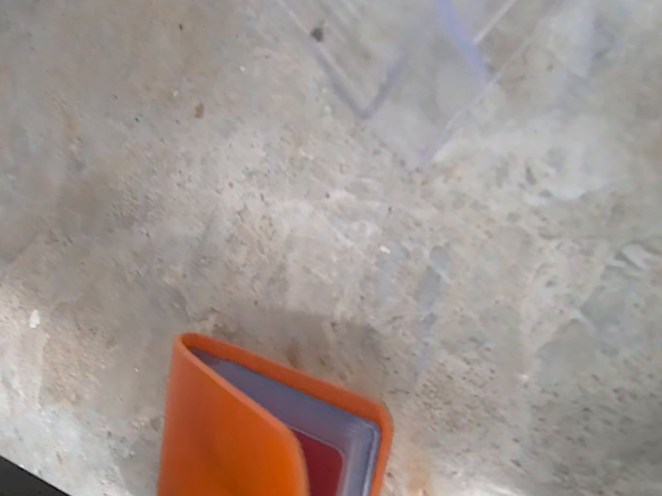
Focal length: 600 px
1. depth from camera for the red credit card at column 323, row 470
Depth: 14.4 centimeters.
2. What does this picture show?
The picture shows an orange card holder containing clear sleeves on a worn grey surface, with some transparent plastic near the top.
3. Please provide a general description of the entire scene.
An orange holder with clear plastic sleeves and something red inside lies at the bottom of the view on a rough, mottled grey surface. Transparent plastic with faint bluish edges is visible at the top, and a small dark area appears in the lower left corner.
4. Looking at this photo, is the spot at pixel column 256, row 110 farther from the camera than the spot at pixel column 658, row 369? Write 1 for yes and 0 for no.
1
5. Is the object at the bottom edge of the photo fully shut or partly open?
It is partly open.
